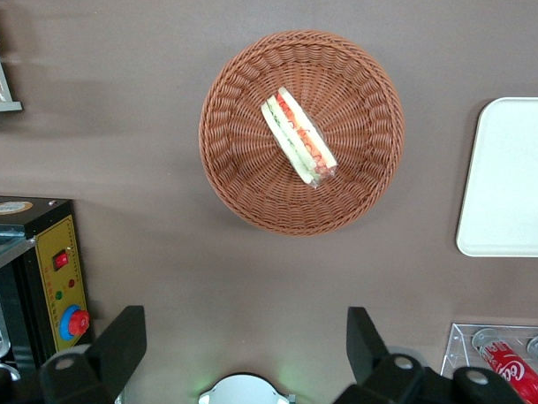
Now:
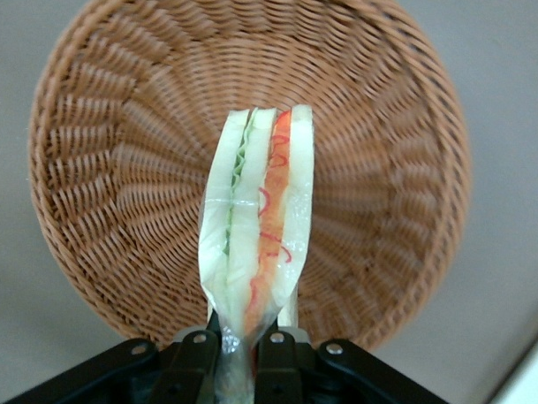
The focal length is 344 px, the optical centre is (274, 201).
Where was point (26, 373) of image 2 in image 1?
[221, 289]
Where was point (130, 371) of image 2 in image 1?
on the gripper
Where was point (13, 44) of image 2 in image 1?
[164, 119]
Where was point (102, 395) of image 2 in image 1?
on the gripper
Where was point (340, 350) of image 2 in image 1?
on the gripper
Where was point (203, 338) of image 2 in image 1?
on the gripper
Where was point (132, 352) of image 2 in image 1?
on the gripper
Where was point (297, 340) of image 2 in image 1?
on the gripper
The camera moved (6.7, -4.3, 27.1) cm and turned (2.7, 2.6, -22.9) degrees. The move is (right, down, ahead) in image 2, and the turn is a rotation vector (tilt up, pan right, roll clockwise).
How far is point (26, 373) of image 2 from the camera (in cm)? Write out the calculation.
In image 1: (221, 289)
Lens distortion: small
Corrected for the turn = (221, 289) rotated by (-2.7, -2.6, 22.9) degrees = (170, 276)
Parallax in x = 170 − 26 = 144 px
Pixels from centre = 170 − 274 = -104 px
Depth = (focal length × move right − pixels from centre × move ahead) / parallax = (344 × 6.7 − (-104) × 27.1) / 144 = (2304.8 − (-2818.4)) / 144 = 5123.2 / 144 = 35.6 cm
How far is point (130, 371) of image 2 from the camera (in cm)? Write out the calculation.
In image 1: it moves with the camera, so can't triangulate
Depth ≈ 10.0 cm
